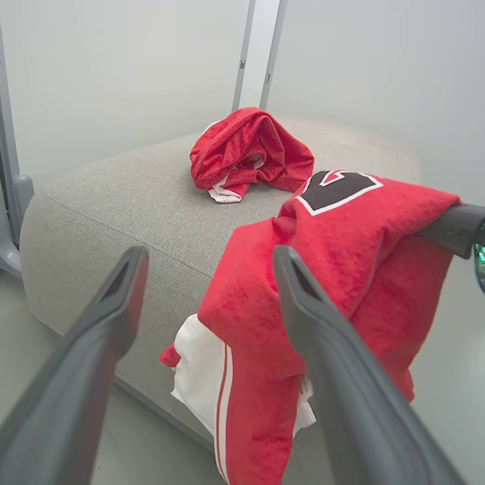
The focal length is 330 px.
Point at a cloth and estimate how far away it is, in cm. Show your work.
Pixel: (246, 152)
Opposite edges: (216, 200), (280, 125)
Apparent size = √((280 - 216)² + (200 - 125)²) = 99 px
Actual size ≈ 13.0 cm
Depth = focal length · actual size / apparent size = 330 · 13.0 / 99 = 43.3 cm
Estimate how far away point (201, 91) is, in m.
1.218
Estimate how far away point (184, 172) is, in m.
0.518
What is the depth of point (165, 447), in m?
0.507
